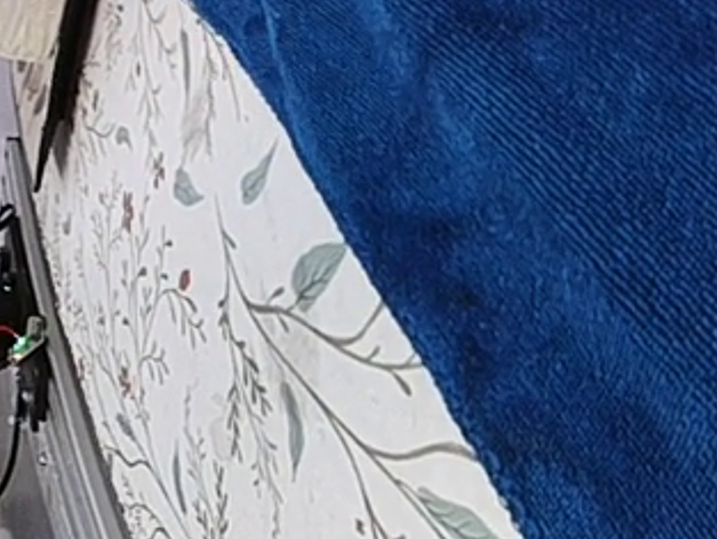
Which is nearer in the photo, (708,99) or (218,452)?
(708,99)

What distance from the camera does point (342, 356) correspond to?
0.189 m

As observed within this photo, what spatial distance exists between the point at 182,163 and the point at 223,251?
52 millimetres

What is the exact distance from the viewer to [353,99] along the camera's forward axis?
0.539ft

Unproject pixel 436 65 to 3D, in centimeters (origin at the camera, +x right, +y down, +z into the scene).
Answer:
(1.3, -3.6, 13.5)

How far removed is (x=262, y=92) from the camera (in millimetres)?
209

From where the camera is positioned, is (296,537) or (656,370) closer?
(656,370)

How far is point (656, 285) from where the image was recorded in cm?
10.0

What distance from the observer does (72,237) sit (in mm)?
450

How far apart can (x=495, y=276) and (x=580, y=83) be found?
3.5cm

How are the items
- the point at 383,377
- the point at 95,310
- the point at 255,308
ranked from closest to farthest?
the point at 383,377
the point at 255,308
the point at 95,310

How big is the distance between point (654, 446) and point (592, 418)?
0.012 metres

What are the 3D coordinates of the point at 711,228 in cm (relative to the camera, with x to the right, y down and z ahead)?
(4.5, -0.6, 9.4)

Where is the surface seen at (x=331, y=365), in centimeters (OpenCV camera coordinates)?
(-0.7, 2.4, 19.3)

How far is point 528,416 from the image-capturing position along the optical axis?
12.1cm

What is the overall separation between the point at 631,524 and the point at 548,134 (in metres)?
0.059

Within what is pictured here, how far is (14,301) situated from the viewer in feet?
1.856

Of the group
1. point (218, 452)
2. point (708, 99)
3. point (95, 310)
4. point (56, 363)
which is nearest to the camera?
point (708, 99)

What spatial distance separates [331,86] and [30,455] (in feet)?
1.778

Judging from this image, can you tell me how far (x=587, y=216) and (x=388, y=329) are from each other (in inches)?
2.83

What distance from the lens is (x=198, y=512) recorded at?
27.6cm

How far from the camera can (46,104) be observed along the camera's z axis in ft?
1.503

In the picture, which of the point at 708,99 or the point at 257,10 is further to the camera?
the point at 257,10
